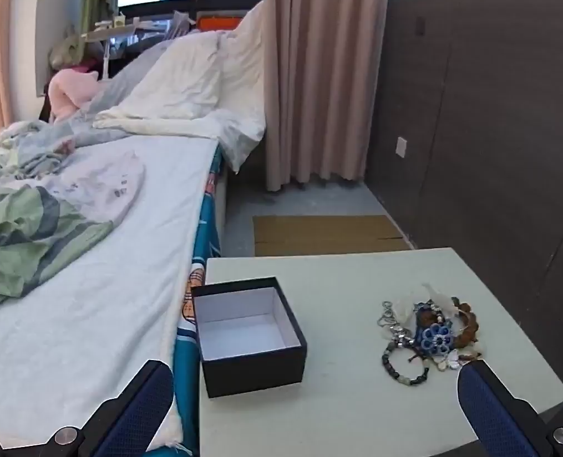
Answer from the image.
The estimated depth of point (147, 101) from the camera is 57.5 in.
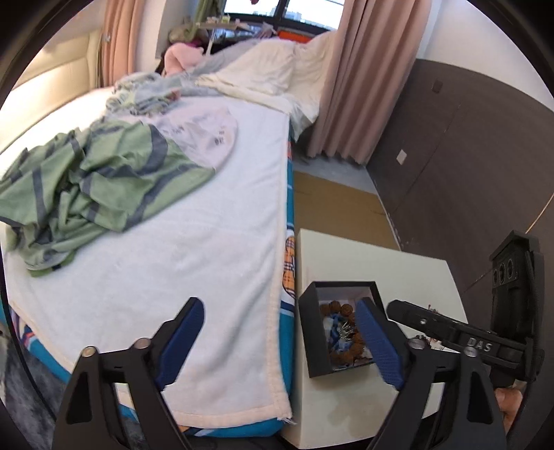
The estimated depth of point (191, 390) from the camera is 7.2 in.
